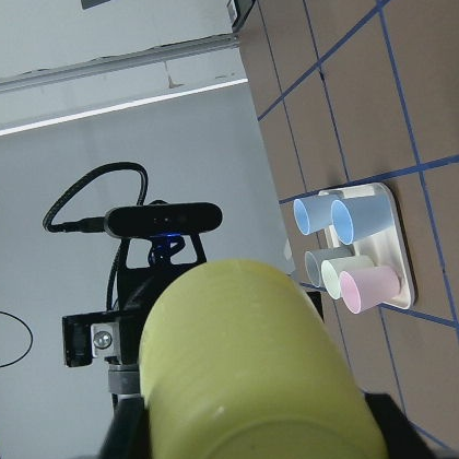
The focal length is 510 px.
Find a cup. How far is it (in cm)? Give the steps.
Location: (366, 287)
Edges: (342, 293), (399, 284)
Apparent size = sqrt((399 - 342)**2 + (293 - 284)**2) = 58 px
Real size ~ 9.8 cm
Depth = focal length * real size / apparent size = 510 * 9.8 / 58 = 86.2 cm
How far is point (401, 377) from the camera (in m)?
0.977
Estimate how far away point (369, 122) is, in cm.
84.2
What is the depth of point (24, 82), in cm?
139.8
